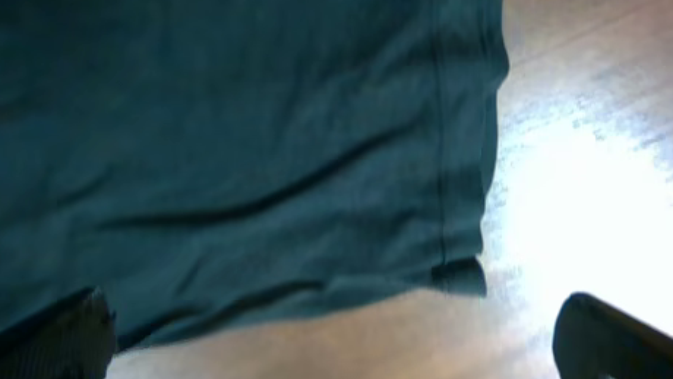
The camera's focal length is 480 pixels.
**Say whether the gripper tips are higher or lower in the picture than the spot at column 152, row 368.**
higher

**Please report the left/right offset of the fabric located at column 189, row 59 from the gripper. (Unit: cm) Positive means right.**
-7

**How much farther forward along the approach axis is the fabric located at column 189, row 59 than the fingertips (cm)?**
16

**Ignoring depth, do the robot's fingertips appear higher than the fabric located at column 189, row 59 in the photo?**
no

